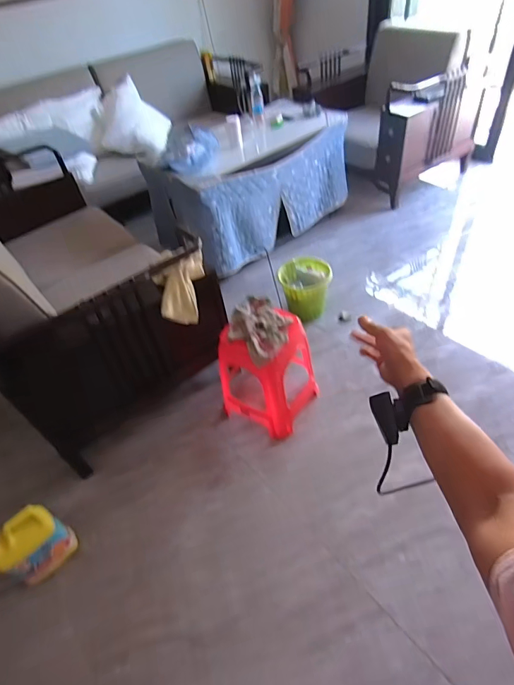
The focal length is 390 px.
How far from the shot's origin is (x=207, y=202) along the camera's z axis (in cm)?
220.7

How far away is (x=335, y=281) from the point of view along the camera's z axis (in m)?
2.545

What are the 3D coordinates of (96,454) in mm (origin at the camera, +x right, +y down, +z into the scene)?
(-700, 492, 1712)

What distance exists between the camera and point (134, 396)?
5.503ft

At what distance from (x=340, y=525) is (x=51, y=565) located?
106.7 centimetres

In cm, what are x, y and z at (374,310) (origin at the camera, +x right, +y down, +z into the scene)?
(68.8, -18.3, 230.0)

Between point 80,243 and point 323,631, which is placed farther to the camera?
point 80,243

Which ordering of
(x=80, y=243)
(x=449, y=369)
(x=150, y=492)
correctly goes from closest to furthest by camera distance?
1. (x=150, y=492)
2. (x=449, y=369)
3. (x=80, y=243)

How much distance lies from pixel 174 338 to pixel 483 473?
1.532 metres

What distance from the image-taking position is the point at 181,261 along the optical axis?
152.5 centimetres

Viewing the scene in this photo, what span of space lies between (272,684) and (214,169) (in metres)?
2.401

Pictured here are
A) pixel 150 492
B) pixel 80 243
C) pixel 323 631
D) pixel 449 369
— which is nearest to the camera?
pixel 323 631

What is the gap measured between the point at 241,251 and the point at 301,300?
0.665 meters

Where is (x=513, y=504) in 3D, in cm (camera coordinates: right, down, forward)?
(24.1, 15.3, 35.4)

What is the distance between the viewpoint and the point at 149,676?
121.9 cm

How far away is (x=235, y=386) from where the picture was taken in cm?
215.0

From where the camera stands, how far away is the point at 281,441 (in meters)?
1.710

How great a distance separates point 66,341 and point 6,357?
0.675 ft

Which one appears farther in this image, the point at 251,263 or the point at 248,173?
the point at 251,263

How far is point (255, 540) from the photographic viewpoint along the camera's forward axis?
1422mm

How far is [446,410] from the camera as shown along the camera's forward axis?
46.8cm

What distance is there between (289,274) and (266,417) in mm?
847

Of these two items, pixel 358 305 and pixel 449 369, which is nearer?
pixel 449 369
